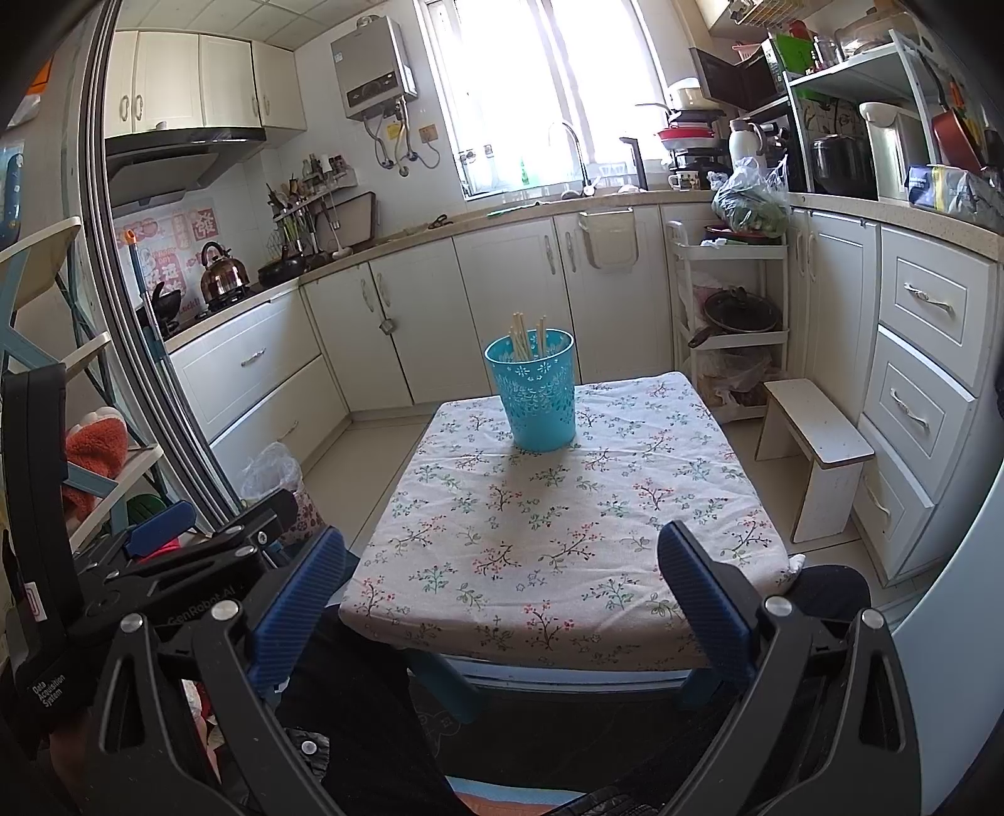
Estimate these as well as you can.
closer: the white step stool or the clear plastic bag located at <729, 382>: The white step stool.
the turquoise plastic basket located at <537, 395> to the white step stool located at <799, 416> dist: 69.6 centimeters.
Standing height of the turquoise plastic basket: 14.7 centimeters.
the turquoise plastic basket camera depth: 53.1 centimeters.
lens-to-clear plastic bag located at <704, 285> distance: 110.0 centimeters.
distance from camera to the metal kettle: 126.1 centimeters.
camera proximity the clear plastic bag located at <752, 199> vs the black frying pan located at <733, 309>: The clear plastic bag.
